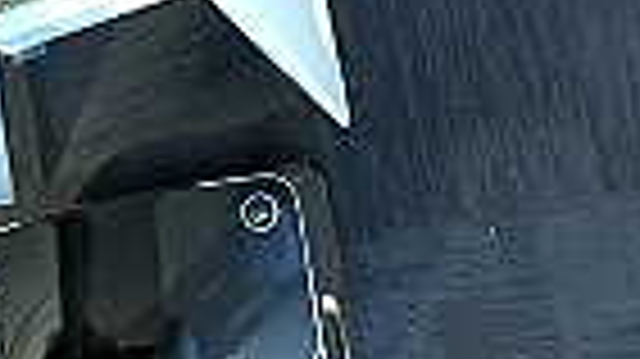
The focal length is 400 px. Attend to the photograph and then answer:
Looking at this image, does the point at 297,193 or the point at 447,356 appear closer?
the point at 297,193

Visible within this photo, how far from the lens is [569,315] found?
741 mm

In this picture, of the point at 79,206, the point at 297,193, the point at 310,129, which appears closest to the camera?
the point at 297,193

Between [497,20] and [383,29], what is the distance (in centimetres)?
20.9

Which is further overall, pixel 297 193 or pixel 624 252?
pixel 624 252

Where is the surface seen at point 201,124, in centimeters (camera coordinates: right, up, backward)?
(-26.3, 12.1, -87.6)

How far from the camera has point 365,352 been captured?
80.8 cm

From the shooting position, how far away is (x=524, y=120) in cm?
74.8

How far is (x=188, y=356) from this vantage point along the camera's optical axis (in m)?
0.561

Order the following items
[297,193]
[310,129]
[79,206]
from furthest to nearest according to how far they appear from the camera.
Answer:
[310,129] > [79,206] > [297,193]

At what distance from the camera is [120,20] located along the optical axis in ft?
2.972

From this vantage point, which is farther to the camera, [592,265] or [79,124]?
[79,124]

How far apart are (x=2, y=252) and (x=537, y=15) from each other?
3.411 ft

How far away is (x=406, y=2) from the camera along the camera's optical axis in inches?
30.98

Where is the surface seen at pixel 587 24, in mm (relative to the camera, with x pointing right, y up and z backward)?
(478, 275, -726)

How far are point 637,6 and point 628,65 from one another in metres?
0.102

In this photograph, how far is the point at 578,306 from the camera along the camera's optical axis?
2.421 feet

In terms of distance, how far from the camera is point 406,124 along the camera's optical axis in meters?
0.791

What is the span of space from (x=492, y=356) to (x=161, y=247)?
646 mm

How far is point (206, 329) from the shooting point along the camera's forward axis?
562mm

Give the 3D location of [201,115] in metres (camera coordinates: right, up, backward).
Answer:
(-0.262, 0.141, -0.875)

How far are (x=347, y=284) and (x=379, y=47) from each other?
48.1 cm

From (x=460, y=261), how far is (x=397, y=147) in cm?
25.4
